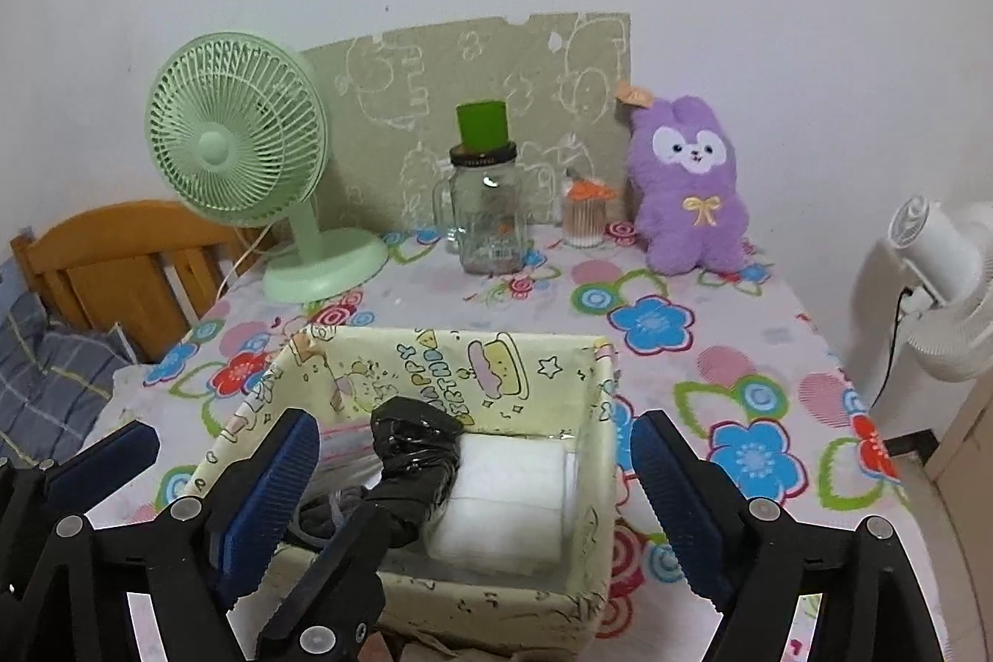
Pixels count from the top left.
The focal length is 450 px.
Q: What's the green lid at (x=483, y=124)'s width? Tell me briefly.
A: Around 0.048 meters across.
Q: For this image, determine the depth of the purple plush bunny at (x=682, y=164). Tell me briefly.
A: Close to 0.436 meters.
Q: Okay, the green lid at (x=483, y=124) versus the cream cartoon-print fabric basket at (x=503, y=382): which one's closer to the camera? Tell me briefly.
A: The cream cartoon-print fabric basket, it seems.
